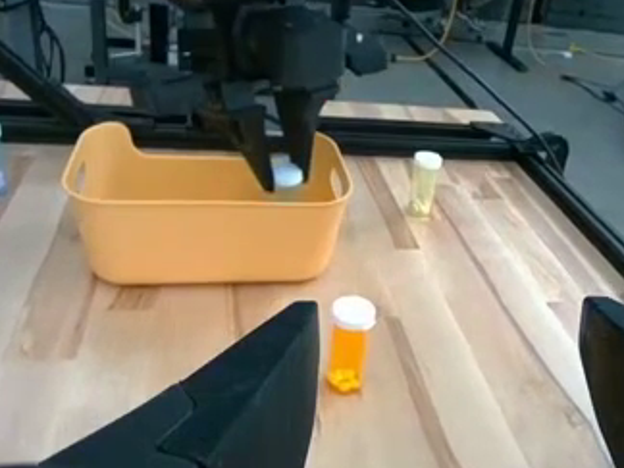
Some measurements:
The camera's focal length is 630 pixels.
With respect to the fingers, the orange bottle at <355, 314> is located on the left.
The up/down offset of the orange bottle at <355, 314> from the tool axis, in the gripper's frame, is 0.13 m down.
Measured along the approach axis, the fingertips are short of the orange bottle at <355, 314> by 0.24 m.
